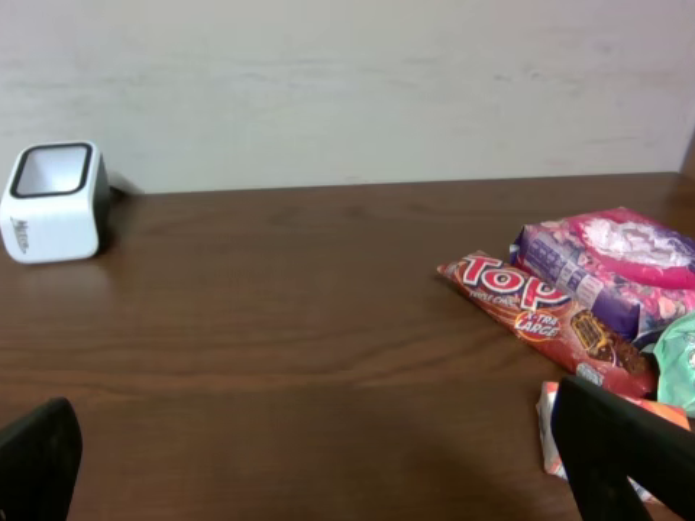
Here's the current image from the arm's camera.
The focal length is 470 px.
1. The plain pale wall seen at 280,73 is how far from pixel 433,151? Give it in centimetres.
21.7 centimetres
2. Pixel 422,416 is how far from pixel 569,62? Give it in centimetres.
48.6 centimetres
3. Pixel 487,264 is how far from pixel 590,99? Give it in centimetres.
34.7 centimetres
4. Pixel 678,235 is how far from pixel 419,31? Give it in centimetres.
33.2 centimetres
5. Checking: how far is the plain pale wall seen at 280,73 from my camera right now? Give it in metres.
0.536 metres
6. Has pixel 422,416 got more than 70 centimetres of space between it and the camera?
no
